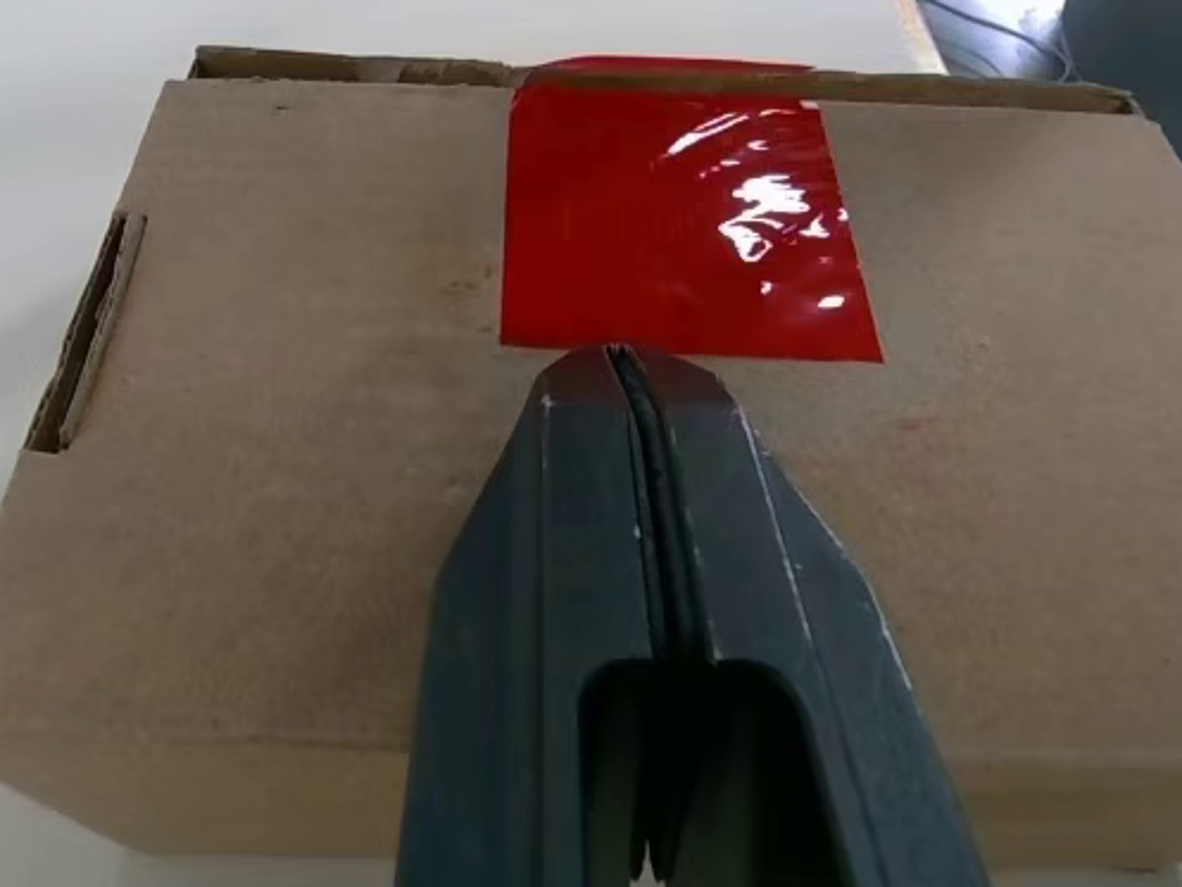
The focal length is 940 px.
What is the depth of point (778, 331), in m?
0.111
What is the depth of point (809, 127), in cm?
13.4
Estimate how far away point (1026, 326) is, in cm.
11.3
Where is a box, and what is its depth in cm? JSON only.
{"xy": [362, 460], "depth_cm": 9.7}
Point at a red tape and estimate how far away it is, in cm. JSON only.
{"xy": [686, 234], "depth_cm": 12.1}
